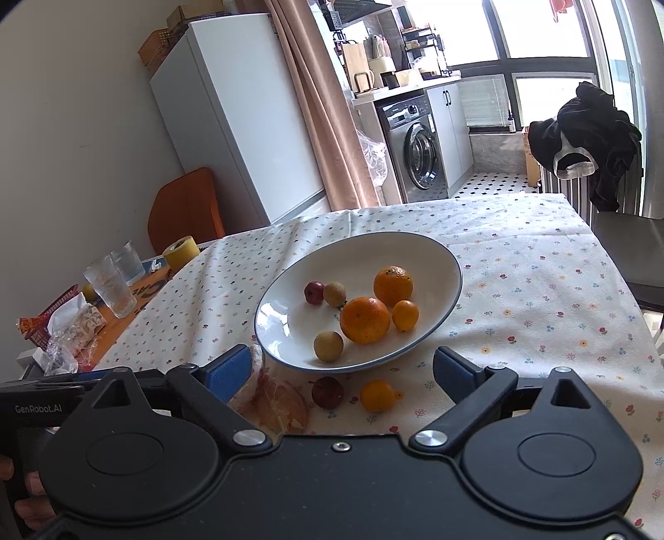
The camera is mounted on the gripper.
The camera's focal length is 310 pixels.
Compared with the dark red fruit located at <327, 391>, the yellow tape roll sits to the left in the photo.
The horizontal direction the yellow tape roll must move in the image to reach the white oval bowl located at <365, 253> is right.
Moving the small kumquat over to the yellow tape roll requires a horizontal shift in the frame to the left.
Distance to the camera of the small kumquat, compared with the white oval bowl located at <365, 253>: closer.
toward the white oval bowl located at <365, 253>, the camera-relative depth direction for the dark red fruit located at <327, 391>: farther
